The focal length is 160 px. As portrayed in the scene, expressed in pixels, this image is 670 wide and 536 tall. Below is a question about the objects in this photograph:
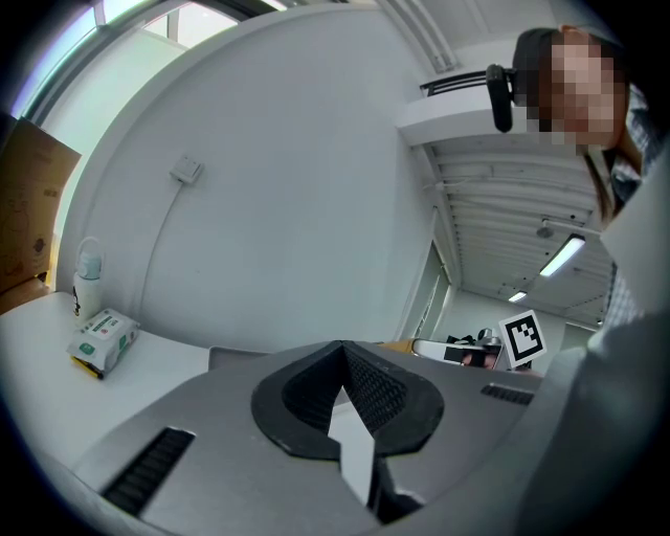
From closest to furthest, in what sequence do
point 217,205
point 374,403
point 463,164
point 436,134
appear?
point 374,403 < point 217,205 < point 436,134 < point 463,164

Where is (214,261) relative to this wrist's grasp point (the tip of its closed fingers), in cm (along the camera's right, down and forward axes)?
(-43.7, -7.4, 36.2)

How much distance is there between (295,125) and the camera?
53.3 cm

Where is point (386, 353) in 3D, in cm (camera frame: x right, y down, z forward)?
(3.1, 5.3, 8.7)

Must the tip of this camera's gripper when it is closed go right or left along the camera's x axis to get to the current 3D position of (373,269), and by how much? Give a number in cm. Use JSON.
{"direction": "right", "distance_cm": 24.8}

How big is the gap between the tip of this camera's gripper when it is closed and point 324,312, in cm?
77.7

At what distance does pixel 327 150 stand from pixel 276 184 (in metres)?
0.32

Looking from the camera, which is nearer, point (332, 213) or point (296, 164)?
point (296, 164)

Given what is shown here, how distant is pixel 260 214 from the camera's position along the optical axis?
1.792 ft

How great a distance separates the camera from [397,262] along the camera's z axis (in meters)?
1.30

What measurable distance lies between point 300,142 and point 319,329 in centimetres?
94.1

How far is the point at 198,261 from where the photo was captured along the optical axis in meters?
0.44

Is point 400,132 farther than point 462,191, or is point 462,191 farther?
point 462,191

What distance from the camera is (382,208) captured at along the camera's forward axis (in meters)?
1.02

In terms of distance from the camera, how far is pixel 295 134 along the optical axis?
0.55 metres

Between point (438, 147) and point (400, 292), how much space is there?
1.54 meters

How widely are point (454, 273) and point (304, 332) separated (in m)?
4.41

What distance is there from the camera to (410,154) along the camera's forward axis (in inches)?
45.80

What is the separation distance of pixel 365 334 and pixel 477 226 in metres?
2.34

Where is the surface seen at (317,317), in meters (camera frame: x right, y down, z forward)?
(-0.103, 0.277, 0.833)

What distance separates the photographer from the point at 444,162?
4.265 feet

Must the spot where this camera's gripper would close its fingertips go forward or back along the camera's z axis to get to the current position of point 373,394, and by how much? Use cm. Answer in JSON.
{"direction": "back", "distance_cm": 3.7}

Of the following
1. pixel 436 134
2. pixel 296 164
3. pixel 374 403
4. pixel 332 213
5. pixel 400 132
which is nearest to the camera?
pixel 374 403

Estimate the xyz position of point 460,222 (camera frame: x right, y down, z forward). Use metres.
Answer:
(1.930, -0.700, 2.052)

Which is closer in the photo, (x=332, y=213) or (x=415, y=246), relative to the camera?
(x=332, y=213)

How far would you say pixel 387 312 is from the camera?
138.9 cm

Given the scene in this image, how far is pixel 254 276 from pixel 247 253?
9.5 cm
